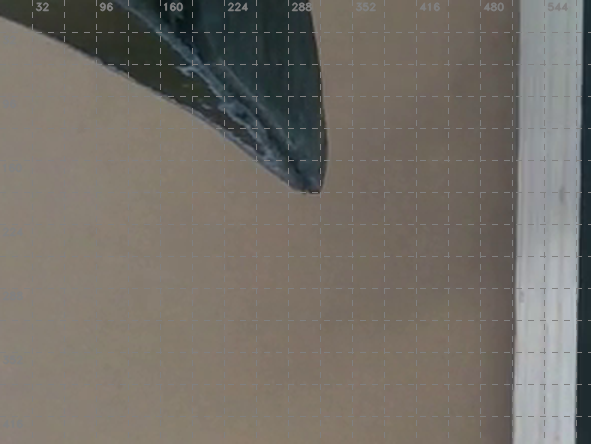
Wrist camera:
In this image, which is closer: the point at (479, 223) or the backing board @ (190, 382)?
The point at (479, 223), by the look of it.
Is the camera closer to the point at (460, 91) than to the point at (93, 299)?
yes
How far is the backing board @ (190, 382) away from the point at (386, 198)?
Looks like 3.5 in.
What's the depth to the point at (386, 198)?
It's about 8.0 in away.
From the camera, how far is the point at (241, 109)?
I'd estimate 4.3 in.
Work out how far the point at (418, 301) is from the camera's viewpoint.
Close to 7.8 in.
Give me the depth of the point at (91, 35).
I'd say 3.6 in.
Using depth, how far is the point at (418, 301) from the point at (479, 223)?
Approximately 1.0 in.
